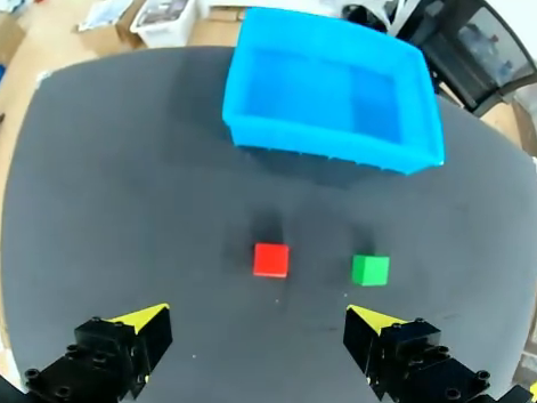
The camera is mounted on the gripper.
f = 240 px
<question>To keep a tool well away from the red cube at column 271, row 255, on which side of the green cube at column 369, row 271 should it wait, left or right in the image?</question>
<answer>right</answer>
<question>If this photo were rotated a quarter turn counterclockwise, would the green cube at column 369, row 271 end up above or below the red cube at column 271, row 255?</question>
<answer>above</answer>
